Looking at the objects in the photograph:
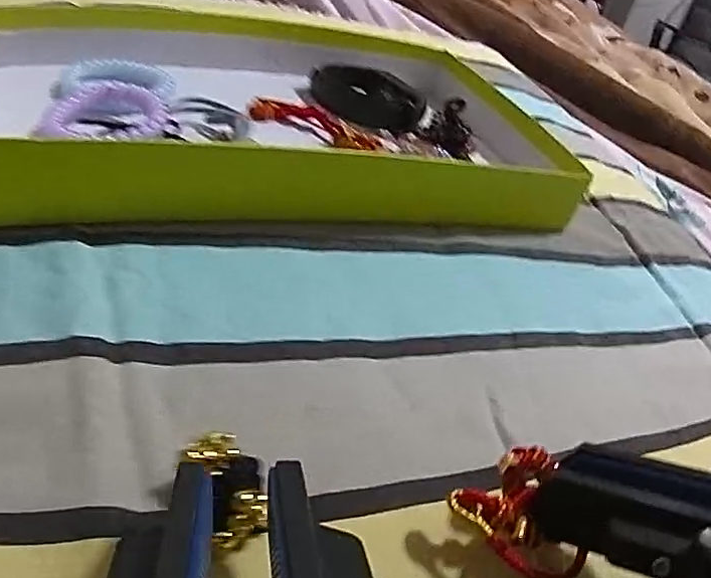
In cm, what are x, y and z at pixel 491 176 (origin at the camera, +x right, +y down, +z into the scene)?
(5.9, -4.8, 25.8)

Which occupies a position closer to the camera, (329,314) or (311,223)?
(329,314)

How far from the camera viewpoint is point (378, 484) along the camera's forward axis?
0.16 metres

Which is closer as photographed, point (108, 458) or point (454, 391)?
point (108, 458)

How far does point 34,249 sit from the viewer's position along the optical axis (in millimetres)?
178

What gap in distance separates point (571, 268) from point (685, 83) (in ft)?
3.40

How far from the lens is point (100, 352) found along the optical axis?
0.16 m

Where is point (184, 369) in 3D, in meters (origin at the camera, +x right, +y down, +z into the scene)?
(-0.047, 0.022, 0.164)

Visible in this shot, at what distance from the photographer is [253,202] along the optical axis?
21.8cm

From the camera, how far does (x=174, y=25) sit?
0.30m

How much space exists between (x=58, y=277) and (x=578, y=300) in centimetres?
21.2

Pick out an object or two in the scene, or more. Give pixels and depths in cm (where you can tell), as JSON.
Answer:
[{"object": "lime-green box", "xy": [252, 195], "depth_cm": 21.5}, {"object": "gold-and-black bracelet", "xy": [228, 504]}, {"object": "brown blanket", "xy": [704, 142], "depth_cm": 72.9}]

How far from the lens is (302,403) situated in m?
0.17

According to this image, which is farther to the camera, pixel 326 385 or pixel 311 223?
pixel 311 223

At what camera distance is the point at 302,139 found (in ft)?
0.93

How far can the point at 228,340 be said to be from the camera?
0.18 metres

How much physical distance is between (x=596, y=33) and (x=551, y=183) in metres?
1.39
